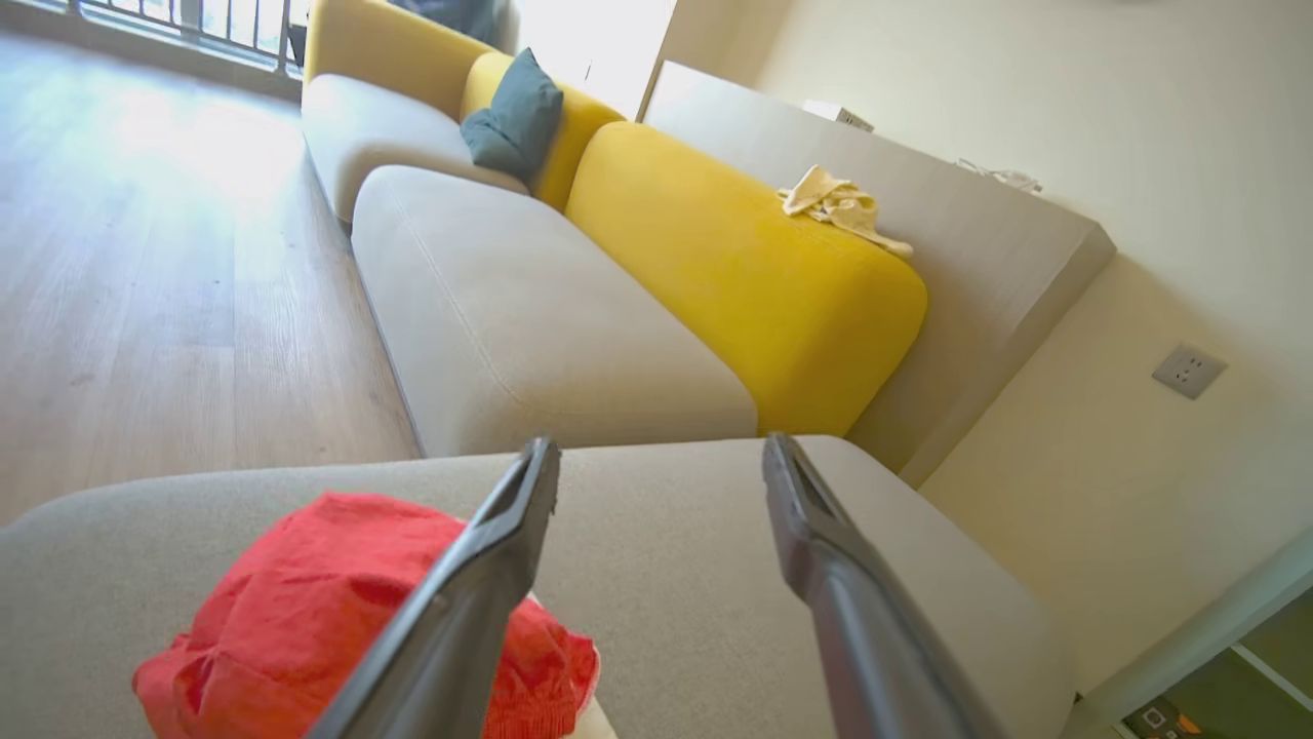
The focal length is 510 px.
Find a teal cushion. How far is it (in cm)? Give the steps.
Pixel: (508, 131)
Edge pixels: (484, 167), (552, 83)
Apparent size = sqrt((552 - 484)^2 + (167 - 83)^2) = 108 px
Real size ≈ 32.7 cm
Depth = focal length * real size / apparent size = 510 * 32.7 / 108 = 154.4 cm
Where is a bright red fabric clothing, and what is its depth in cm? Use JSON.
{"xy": [248, 675], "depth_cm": 19.4}
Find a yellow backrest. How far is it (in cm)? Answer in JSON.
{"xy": [786, 290], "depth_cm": 95.7}
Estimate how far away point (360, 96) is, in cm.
174.0
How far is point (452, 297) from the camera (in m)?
0.848
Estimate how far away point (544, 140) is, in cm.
155.9
